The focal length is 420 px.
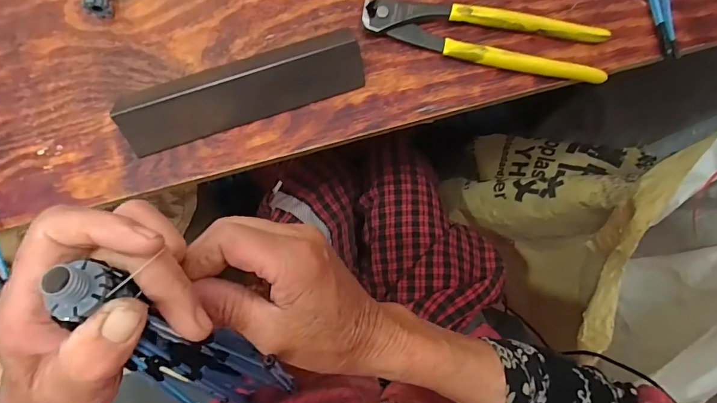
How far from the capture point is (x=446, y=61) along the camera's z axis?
358mm

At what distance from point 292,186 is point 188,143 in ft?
0.766

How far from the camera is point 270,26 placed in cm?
36.3

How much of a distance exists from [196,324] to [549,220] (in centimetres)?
56.8

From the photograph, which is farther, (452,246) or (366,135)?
(452,246)

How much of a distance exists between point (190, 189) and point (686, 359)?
0.727m

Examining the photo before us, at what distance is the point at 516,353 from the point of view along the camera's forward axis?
0.926 feet

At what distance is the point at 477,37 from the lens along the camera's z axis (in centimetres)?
36.4

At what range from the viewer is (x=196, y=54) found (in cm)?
36.1

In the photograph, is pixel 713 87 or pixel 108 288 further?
pixel 713 87

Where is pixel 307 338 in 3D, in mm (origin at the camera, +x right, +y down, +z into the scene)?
(-27, 74, 229)

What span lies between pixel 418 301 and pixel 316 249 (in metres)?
0.302

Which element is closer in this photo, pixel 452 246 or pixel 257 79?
pixel 257 79

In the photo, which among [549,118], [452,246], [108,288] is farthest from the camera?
[549,118]

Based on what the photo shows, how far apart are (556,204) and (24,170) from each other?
24.04 inches

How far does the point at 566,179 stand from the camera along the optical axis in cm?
59.7

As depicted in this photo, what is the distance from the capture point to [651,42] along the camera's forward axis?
361 mm

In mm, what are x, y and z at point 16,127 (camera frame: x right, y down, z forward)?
(-274, -59, 352)

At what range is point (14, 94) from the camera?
14.07 inches

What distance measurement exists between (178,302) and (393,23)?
271mm

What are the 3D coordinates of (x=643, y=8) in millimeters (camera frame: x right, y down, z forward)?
(252, -170, 367)

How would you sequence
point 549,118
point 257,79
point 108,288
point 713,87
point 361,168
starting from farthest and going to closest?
point 549,118
point 713,87
point 361,168
point 257,79
point 108,288

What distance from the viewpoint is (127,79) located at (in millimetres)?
356
